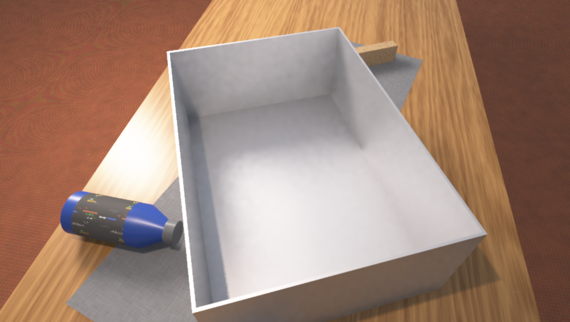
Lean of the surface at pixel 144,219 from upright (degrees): 61°
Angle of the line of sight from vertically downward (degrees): 40°
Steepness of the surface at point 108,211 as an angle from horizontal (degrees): 8°
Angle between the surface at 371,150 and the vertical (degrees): 0°
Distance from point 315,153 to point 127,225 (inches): 11.3 inches
